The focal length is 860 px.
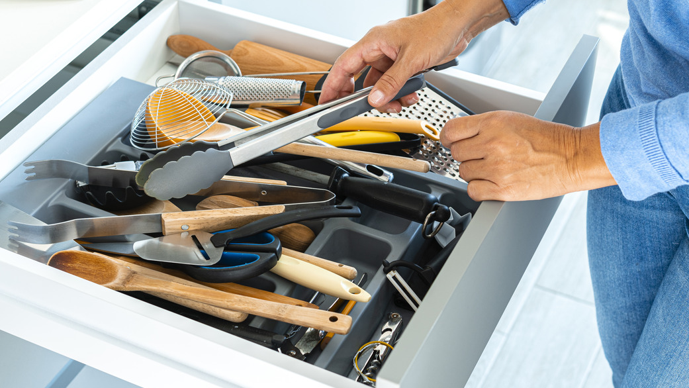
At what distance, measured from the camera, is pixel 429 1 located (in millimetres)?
1922

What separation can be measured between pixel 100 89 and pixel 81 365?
1.18 feet

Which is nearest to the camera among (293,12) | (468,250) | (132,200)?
(468,250)

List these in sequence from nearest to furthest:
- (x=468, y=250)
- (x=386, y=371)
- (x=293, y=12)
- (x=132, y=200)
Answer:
(x=386, y=371)
(x=468, y=250)
(x=132, y=200)
(x=293, y=12)

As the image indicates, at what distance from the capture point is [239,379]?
716mm

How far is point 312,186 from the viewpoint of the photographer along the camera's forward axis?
0.94 meters

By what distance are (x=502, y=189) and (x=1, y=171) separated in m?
0.50

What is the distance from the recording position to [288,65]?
107 centimetres

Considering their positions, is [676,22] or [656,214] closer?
[676,22]

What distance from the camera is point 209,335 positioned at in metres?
0.70

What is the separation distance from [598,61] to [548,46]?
15cm

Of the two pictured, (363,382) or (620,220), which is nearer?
(363,382)

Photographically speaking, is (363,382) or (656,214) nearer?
(363,382)

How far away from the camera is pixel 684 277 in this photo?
88 centimetres

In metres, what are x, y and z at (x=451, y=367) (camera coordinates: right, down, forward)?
(0.09, 0.15, 0.76)

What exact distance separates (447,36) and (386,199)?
0.20m

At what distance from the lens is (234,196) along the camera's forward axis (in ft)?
2.92

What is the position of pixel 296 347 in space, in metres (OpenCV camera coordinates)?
(-0.04, 0.14, 0.77)

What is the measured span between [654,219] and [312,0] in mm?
805

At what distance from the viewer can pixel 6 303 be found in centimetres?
78

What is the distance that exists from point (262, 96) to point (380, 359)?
37cm

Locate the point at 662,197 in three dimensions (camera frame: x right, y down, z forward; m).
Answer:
(0.34, 0.00, 0.92)

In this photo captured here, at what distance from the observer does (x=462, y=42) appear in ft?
3.21
